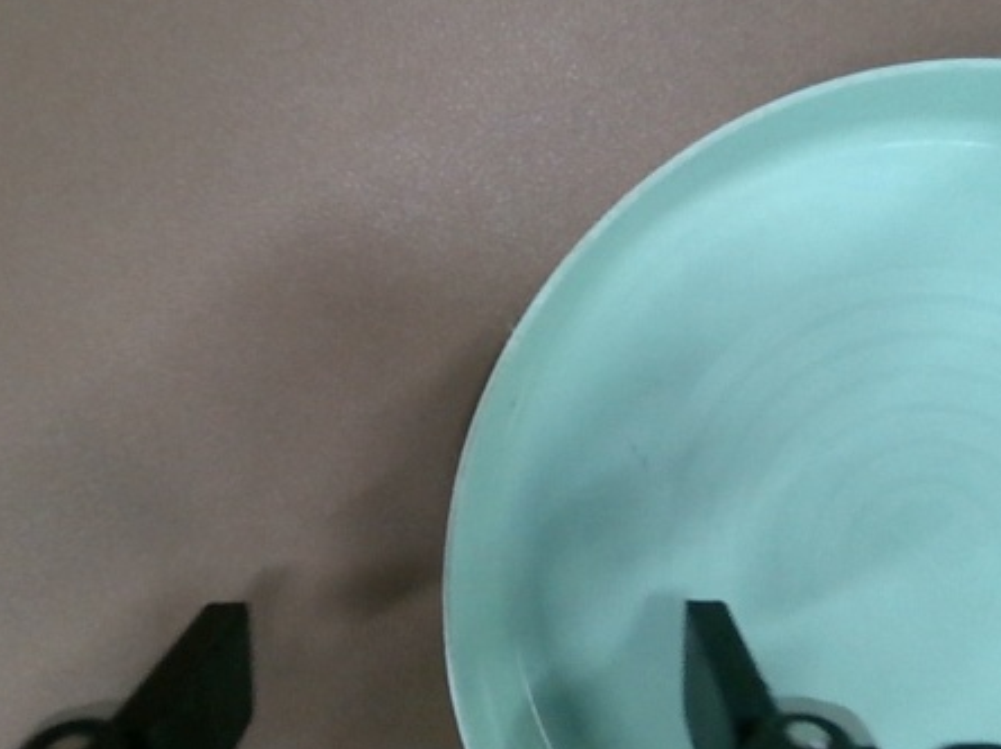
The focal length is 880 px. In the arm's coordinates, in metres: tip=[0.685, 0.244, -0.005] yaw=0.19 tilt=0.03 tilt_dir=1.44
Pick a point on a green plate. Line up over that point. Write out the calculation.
Green plate: at (876, 381)
Spot straight below the gripper: (465, 631)
Offset right in the image ≈ 0.078 m
Offset up in the image ≈ 0.046 m
Image right, in the arm's axes = (cos(yaw), sin(yaw)) = (cos(0.19), sin(0.19)) = (0.982, 0.189)
Image up, in the arm's axes = (-sin(yaw), cos(yaw)) = (-0.189, 0.982)
Move = offset right * image right + offset up * image up = 0.078 * (0.982, 0.189) + 0.046 * (-0.189, 0.982) = (0.068, 0.060) m
Target = tip + move = (0.685, 0.244) + (0.068, 0.060) = (0.753, 0.304) m
Distance to move = sqrt(0.068^2 + 0.060^2) = 0.091 m
Already lined up (within 0.02 m)? 0.091 >= 0.02, so no
